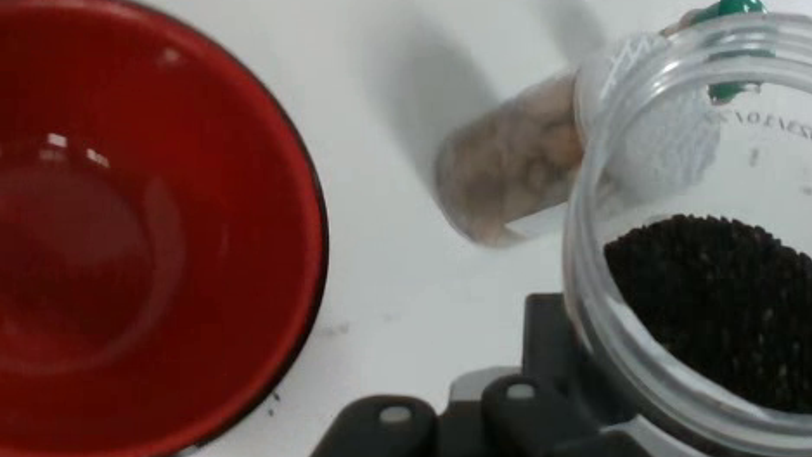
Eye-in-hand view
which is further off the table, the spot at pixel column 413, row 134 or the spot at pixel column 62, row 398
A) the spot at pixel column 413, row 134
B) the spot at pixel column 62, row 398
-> B
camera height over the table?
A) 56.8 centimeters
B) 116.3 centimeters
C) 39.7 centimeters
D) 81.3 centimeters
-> C
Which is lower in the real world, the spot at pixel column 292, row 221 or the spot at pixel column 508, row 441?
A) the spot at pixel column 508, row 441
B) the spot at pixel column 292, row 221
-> B
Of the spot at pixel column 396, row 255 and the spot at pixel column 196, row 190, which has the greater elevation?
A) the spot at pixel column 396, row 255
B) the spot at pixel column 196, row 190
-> B
